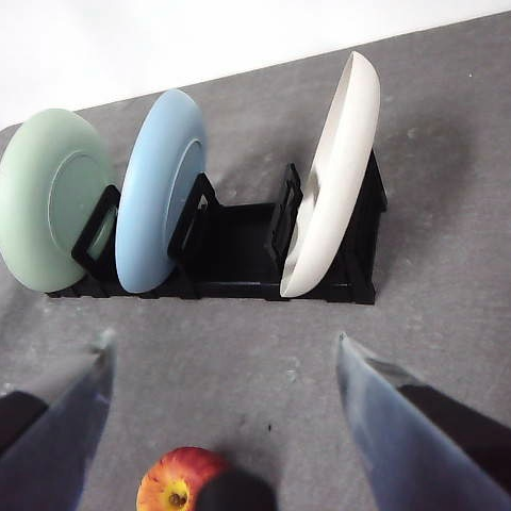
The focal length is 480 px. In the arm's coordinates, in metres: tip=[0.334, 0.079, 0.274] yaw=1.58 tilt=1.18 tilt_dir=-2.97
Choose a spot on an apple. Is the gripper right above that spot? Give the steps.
Apple: pixel (170, 487)
Going straight down, the gripper lands: below the image
Gap right in the image ≈ -0.118 m
Gap up in the image ≈ 0.042 m
Image right, in the arm's axes = (cos(yaw), sin(yaw)) = (cos(1.58), sin(1.58)) = (-0.009, 1.000)
Image up, in the arm's axes = (-sin(yaw), cos(yaw)) = (-1.000, -0.009)
Move = gap right × image right + gap up × image up = -0.118 × (-0.009, 1.000) + 0.042 × (-1.000, -0.009) = (-0.041, -0.118) m
New position = tip + move = (0.334, 0.079) + (-0.041, -0.118) = (0.293, -0.039) m
Length of the move = √((-0.041)² + (-0.118)²) = 0.125 m
Lined up (within 0.02 m)? 0.125 ≥ 0.02, so no
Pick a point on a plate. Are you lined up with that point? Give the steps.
Plate: pixel (54, 172)
Going straight down, the gripper lands: below the image
Gap right in the image ≈ -0.229 m
Gap up in the image ≈ 0.330 m
Image right, in the arm's axes = (cos(yaw), sin(yaw)) = (cos(1.58), sin(1.58)) = (-0.009, 1.000)
Image up, in the arm's axes = (-sin(yaw), cos(yaw)) = (-1.000, -0.009)
Move = gap right × image right + gap up × image up = -0.229 × (-0.009, 1.000) + 0.330 × (-1.000, -0.009) = (-0.328, -0.232) m
New position = tip + move = (0.334, 0.079) + (-0.328, -0.232) = (0.006, -0.153) m
Length of the move = √((-0.328)² + (-0.232)²) = 0.402 m
Lined up (within 0.02 m)? 0.402 ≥ 0.02, so no
